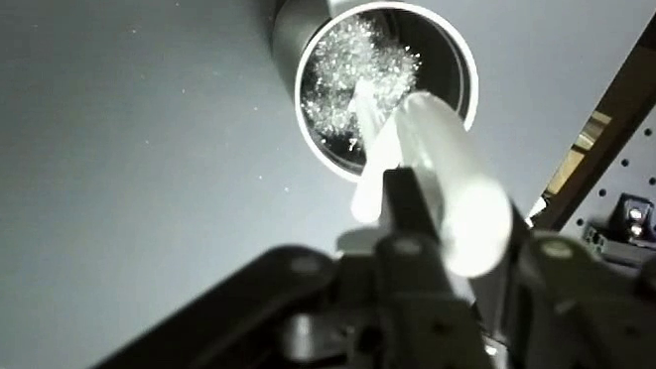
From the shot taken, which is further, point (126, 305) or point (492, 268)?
point (126, 305)

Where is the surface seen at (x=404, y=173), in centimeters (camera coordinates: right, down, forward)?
(1.7, -0.3, 16.5)

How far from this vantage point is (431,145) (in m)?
0.17

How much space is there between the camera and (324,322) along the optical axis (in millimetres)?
120

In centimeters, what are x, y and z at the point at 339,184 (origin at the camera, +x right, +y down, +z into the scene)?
(0.9, -0.1, 58.0)

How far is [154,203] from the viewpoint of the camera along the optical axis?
22.47 inches

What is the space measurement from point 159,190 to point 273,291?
0.47 metres

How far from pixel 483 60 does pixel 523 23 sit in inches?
1.59

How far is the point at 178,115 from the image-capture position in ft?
1.81

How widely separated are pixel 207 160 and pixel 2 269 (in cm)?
18.6

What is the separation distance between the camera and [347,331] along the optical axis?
123mm

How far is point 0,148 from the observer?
0.55 m

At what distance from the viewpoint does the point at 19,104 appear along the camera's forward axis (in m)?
0.54

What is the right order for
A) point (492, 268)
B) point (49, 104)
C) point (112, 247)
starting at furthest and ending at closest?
point (112, 247) → point (49, 104) → point (492, 268)

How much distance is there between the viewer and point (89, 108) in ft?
1.78

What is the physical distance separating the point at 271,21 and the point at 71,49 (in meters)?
0.15

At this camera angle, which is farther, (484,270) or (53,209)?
(53,209)

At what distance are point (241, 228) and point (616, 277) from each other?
471 millimetres

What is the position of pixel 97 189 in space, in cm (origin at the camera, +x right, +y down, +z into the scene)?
(-17.9, 0.4, 56.3)

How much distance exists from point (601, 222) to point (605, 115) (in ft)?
0.30

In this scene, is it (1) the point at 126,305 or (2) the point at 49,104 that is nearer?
(2) the point at 49,104

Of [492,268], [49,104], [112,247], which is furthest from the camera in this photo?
[112,247]

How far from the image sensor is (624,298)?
111mm
